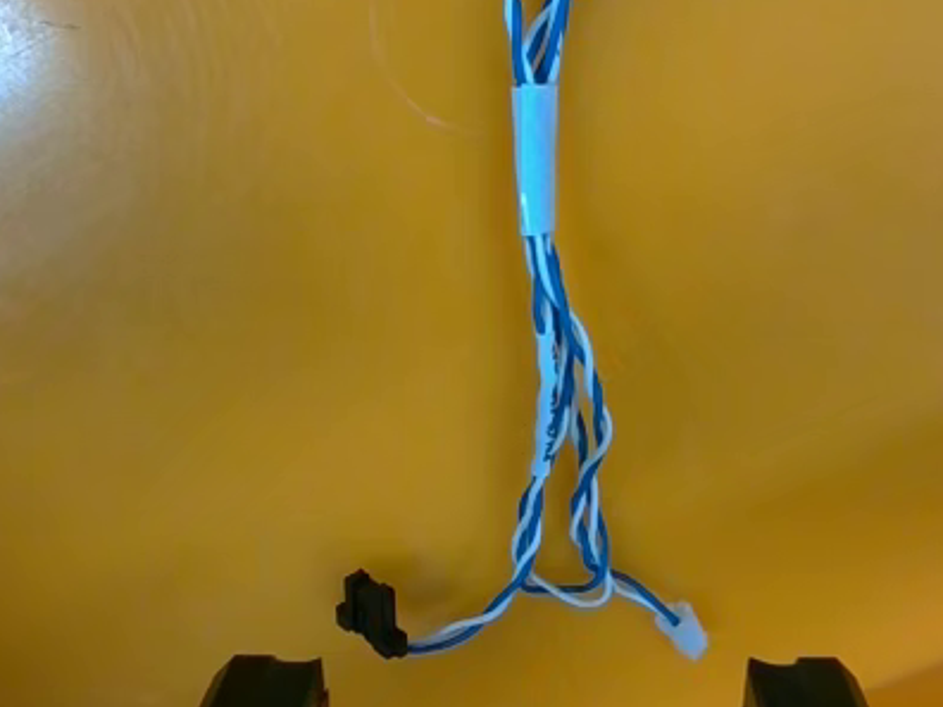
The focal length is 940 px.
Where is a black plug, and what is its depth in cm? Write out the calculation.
Position in the image: (370, 608)
Endpoints: (346, 594), (407, 636)
Span in pixels = √((407 - 346)² + (636 - 594)²) = 74 px
Actual span ≈ 1.3 cm
Depth = focal length × actual span / span in pixels = 940 × 1.3 / 74 = 16.5 cm
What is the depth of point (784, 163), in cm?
13.3
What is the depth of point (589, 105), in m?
0.13
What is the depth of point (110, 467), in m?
0.15
